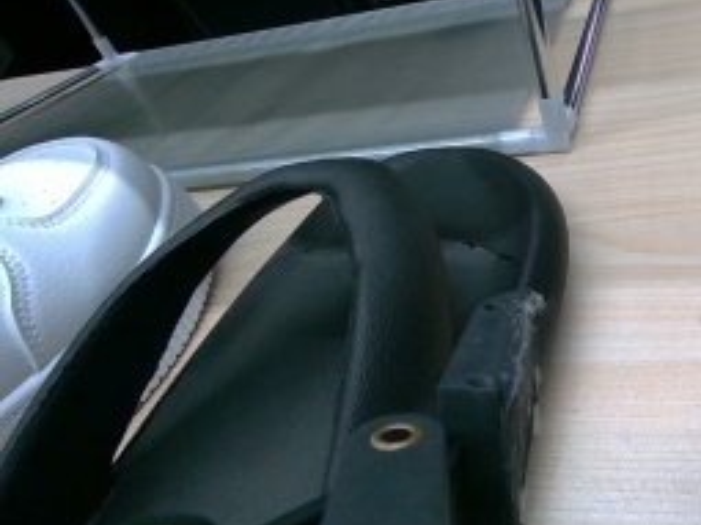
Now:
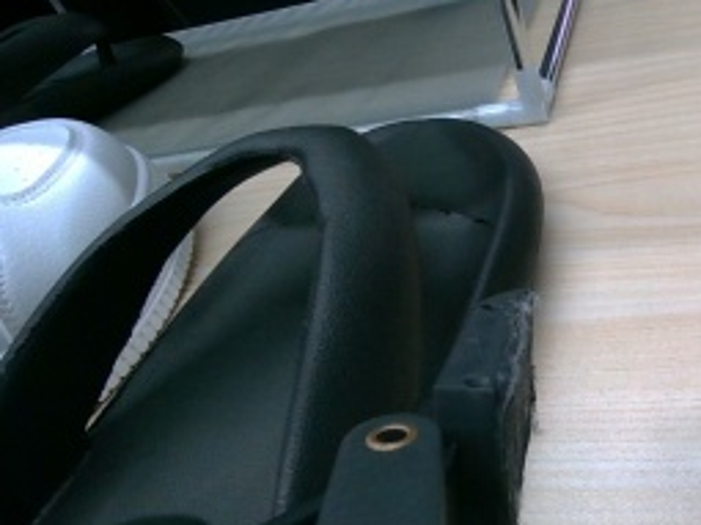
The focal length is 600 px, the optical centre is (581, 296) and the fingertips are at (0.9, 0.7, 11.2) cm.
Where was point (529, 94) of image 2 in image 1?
[552, 122]
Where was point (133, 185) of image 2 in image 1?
[157, 203]
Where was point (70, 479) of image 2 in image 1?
[94, 516]
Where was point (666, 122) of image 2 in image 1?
[689, 155]
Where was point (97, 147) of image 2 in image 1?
[123, 165]
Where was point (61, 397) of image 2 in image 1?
[88, 434]
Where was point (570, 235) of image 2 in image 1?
[595, 271]
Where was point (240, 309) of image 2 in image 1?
[265, 338]
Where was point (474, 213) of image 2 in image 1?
[498, 247]
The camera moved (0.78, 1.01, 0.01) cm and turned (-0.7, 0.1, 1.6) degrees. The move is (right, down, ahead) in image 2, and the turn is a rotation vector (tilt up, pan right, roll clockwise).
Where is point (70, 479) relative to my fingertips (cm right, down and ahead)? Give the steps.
Same point in image 1: (94, 516)
Lens distortion: small
Without the rotation = (94, 516) rotated by (0.7, -0.1, -1.6) degrees = (101, 521)
Shift in y = 521 - 479 = 42 px
Pixels from centre = 521 - 296 = 225 px
Depth = (focal length * move down - pixels from centre * move ahead) / shift = (600 * 1.01 - 225 * 0.01) / 42 = (606 - 2.25) / 42 = 603.75 / 42 = 14.4 cm
Right of the camera: about -12.4 cm
Down from the camera: about 4.5 cm
Offset = (right, down, depth) - fingertips = (-12.4, 4.5, 14.4) - (0.9, 0.7, 11.2) = (-13.3, 3.8, 3.2) cm
Would the fingertips close on that exact spot? no
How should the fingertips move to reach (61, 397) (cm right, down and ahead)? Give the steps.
Same point in image 1: (88, 434)
Lens distortion: small
Without the rotation = (88, 434) rotated by (0.7, -0.1, -1.6) degrees = (92, 440)
Shift in y = 440 - 397 = 43 px
Pixels from centre = 440 - 296 = 144 px
Depth = (focal length * move down - pixels from centre * move ahead) / shift = (600 * 1.01 - 144 * 0.01) / 43 = (606 - 1.44) / 43 = 604.56 / 43 = 14.1 cm
Right of the camera: about -12.4 cm
Down from the camera: about 2.4 cm
Offset = (right, down, depth) - fingertips = (-12.4, 2.4, 14.1) - (0.9, 0.7, 11.2) = (-13.3, 1.7, 2.9) cm
Would the fingertips close on that exact spot? no
